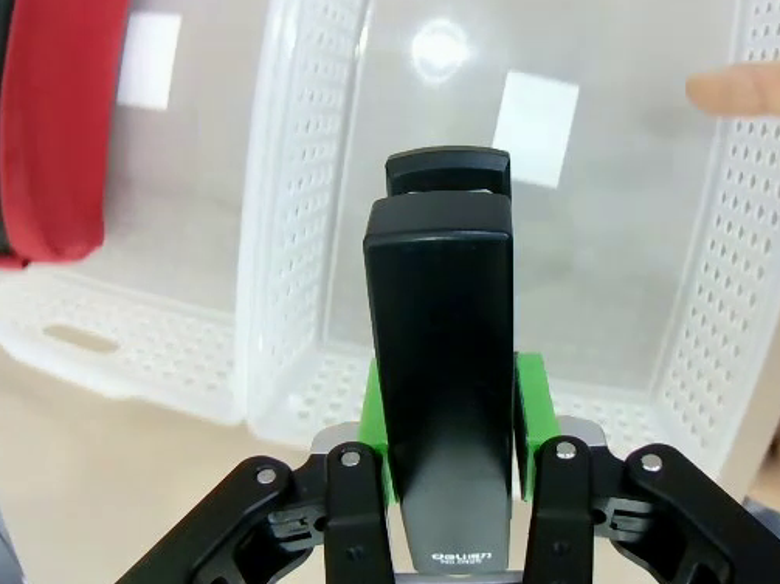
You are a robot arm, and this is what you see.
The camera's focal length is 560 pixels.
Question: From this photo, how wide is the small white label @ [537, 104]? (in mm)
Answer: 34 millimetres.

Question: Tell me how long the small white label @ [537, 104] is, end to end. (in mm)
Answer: 51 millimetres.

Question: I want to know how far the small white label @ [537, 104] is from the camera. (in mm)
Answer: 263 millimetres.

